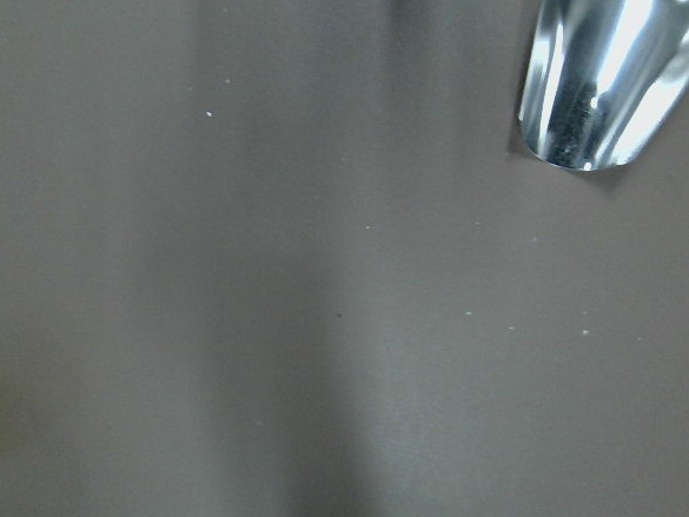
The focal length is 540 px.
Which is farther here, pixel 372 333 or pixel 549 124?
pixel 372 333

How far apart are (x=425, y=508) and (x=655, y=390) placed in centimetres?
16.0

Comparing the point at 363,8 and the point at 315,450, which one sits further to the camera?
the point at 315,450

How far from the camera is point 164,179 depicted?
1.115ft

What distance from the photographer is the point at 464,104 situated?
0.33 meters

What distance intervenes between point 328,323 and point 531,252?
5.21 inches

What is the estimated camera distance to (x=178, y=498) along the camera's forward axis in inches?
14.04

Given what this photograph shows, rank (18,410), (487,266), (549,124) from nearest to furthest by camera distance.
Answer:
(549,124) → (487,266) → (18,410)

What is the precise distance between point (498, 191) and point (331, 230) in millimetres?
105

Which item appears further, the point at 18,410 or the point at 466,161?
the point at 18,410

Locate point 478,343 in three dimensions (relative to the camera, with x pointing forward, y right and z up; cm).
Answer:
(33.7, 8.3, -5.2)

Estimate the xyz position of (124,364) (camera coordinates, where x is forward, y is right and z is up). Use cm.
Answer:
(35.1, -14.1, -6.8)

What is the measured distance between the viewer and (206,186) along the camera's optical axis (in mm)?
339

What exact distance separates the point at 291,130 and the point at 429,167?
0.287ft

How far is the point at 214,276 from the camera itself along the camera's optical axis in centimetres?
34.3

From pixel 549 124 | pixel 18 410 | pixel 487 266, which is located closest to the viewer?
pixel 549 124

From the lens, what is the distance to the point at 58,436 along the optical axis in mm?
357

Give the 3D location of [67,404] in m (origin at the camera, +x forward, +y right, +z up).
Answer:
(0.355, -0.179, -0.095)

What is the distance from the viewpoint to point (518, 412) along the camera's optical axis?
0.34m

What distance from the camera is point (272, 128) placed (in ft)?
1.09

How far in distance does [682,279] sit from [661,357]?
0.05 meters

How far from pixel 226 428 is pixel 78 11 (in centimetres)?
27.7

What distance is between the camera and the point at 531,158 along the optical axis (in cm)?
32.7
